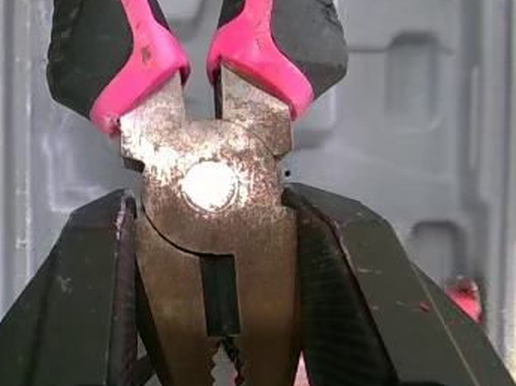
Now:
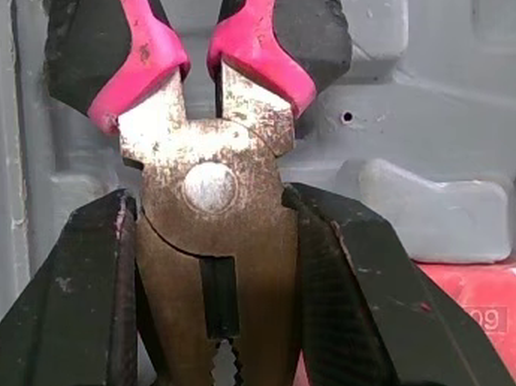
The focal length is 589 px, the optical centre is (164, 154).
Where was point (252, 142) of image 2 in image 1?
moved
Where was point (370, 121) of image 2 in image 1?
[305, 178]
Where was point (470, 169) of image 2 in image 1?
hidden
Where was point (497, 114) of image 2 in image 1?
[401, 178]
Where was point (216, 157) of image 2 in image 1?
moved
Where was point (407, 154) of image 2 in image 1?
hidden
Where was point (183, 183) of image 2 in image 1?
moved
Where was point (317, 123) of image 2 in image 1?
hidden
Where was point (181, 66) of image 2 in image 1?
on the gripper
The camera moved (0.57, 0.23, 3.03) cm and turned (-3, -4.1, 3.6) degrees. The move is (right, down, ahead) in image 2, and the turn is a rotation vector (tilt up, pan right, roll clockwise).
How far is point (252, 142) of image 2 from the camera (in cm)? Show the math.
In image 1: it moved, so can't triangulate
Depth by eye ≈ 8.9 cm
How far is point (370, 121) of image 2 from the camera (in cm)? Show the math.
In image 1: (305, 178)
Lens distortion: small
With the camera's turn undone = (305, 178) rotated by (3, 4.1, -3.6) degrees = (351, 137)
Disparity in x = 351 - 370 = -19 px
Pixels from centre = 351 - 164 = 187 px
Depth = (focal length × move right - pixels from centre × move ahead) / disparity = (589 × 0.57 - 187 × 3.03) / (-19) = (335.73 - 566.61) / (-19) = -230.88 / (-19) = 12.2 cm
